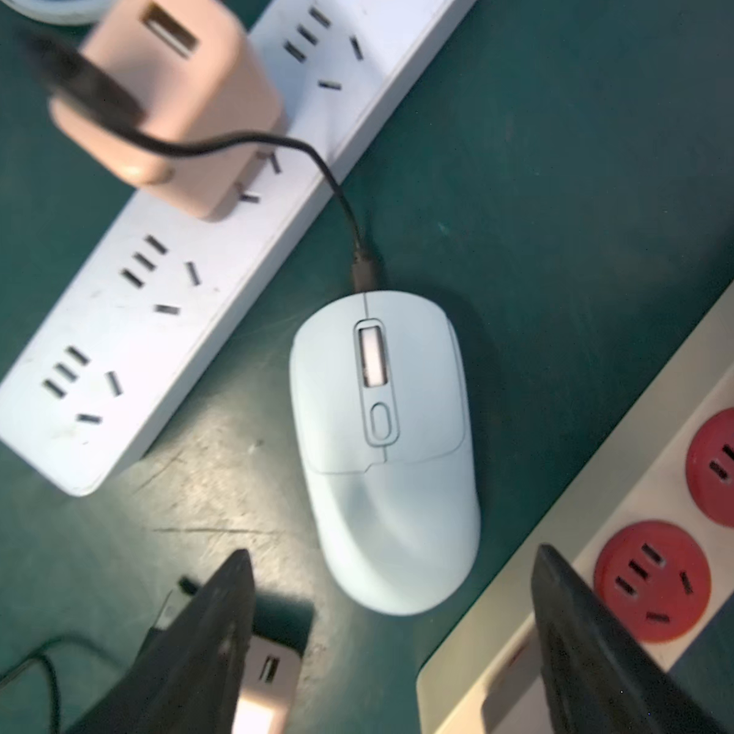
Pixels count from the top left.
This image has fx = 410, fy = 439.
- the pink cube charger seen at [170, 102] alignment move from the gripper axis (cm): 4.6 left and 9.3 up
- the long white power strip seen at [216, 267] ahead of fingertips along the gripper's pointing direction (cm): 6.8
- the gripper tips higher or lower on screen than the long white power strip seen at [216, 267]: lower
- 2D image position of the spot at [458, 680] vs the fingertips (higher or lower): lower
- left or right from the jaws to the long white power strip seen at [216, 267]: left
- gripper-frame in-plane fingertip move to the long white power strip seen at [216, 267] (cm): 5.5 left and 5.0 up
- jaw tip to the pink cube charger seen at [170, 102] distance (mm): 109
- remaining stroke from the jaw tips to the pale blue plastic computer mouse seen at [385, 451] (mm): 43
